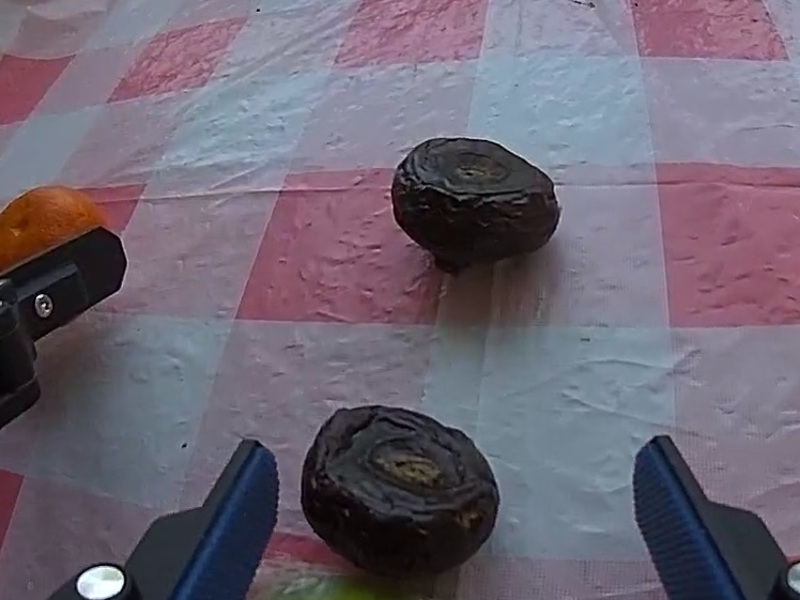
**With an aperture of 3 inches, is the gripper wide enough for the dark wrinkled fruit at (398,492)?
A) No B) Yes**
B)

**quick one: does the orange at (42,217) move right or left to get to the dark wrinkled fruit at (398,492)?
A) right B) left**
A)

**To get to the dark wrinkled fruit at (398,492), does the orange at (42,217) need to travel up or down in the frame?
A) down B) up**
A)

